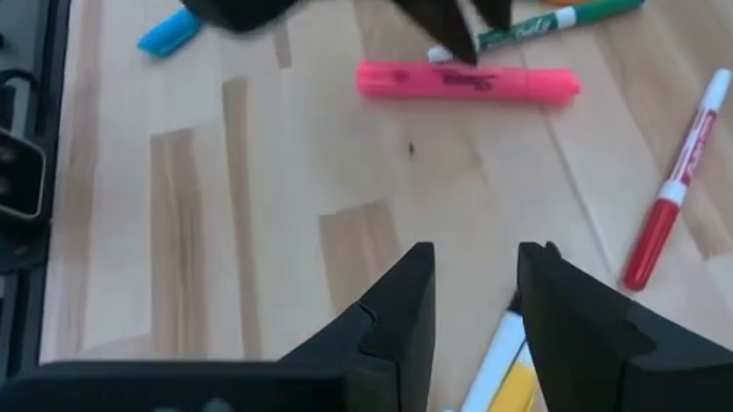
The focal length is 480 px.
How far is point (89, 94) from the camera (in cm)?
28.7
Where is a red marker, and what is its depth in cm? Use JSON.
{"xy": [660, 219], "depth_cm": 22.5}
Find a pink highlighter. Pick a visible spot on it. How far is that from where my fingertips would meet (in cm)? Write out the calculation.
Where the fingertips would meet: pixel (476, 256), depth ≈ 10.9 cm
Pink highlighter: pixel (389, 79), depth ≈ 26.0 cm
Ahead = object depth − fingertip depth = 26.0 − 10.9 = 15.1 cm
Right of the fingertips ≈ -3.3 cm
Down from the fingertips ≈ -7.1 cm
Straight-line distance = √(ahead² + right² + down²) = √(15.1² + (-3.3)² + (-7.1)²) = 17.0 cm
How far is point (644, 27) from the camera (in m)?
0.283
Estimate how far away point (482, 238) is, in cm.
23.6
